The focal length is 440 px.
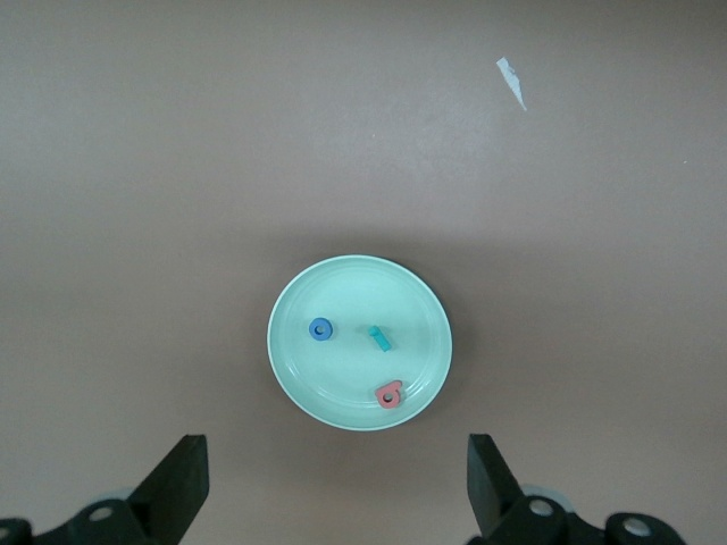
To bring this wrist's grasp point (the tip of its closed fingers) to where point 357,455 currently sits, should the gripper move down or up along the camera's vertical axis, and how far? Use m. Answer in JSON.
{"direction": "down", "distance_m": 0.152}

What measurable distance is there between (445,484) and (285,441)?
199 millimetres

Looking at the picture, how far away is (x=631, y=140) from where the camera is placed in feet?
1.39

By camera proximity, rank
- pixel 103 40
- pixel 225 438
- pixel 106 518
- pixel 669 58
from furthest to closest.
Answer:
pixel 225 438 → pixel 103 40 → pixel 669 58 → pixel 106 518

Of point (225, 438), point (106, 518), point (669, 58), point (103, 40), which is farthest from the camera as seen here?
point (225, 438)

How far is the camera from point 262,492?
552 millimetres

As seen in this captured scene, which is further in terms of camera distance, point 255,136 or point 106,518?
point 255,136

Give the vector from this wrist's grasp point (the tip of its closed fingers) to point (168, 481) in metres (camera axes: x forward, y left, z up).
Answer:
(-0.044, 0.044, 0.006)

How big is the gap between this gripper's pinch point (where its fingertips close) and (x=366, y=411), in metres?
0.34

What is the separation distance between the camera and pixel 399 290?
18.59 inches

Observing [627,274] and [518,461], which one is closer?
[627,274]

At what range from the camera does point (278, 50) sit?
441 millimetres

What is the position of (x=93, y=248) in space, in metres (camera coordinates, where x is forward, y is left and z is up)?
(0.507, 0.317, 0.034)

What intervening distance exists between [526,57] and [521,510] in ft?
1.41

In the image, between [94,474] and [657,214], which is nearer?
[657,214]

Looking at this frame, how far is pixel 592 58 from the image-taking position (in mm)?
414

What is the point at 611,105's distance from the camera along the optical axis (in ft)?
1.38

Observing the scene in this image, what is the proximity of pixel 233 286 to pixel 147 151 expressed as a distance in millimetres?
174

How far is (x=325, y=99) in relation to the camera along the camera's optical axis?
447mm

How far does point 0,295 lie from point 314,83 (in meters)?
0.46

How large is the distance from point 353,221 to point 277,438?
0.28m

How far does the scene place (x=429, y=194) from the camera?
0.46 metres

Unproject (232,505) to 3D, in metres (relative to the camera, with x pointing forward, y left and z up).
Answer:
(0.562, 0.173, -0.294)

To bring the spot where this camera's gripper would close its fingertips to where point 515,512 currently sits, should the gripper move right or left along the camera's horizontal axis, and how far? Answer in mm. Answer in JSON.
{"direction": "right", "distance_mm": 46}

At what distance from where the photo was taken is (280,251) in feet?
1.59

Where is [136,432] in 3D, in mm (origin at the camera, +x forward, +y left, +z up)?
(554, 292, -196)

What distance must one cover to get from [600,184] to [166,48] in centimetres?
46.4
